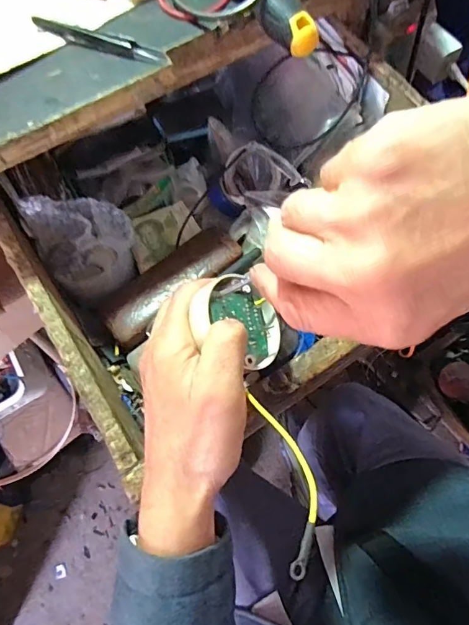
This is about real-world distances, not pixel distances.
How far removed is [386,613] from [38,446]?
695mm

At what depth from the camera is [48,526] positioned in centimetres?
94.2

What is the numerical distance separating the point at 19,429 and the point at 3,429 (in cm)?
2.8

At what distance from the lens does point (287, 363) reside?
316mm

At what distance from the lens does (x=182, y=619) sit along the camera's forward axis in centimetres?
22.9

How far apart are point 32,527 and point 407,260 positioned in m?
1.046

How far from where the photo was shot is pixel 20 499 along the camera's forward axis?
937 millimetres

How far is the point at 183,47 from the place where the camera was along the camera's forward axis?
320 millimetres

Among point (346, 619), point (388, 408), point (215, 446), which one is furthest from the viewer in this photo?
point (388, 408)

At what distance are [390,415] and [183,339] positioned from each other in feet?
1.203

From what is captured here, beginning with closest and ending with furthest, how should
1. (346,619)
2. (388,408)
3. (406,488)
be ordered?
(346,619), (406,488), (388,408)

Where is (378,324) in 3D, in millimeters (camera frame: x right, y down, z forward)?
(56, 5, 168)

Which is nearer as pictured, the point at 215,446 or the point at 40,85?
the point at 215,446

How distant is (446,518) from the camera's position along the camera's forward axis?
0.431 meters

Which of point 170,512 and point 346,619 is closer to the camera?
point 170,512

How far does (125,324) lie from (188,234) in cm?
12.6

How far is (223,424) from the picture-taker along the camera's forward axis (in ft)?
0.747

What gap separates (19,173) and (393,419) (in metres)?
0.492

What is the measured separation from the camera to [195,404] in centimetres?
23.0

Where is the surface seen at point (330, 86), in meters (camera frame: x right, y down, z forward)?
(0.099, -0.231, 0.442)

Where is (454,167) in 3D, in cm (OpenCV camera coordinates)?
(7.4, -4.9, 14.7)

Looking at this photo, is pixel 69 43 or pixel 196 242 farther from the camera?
pixel 196 242

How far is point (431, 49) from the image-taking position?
473mm
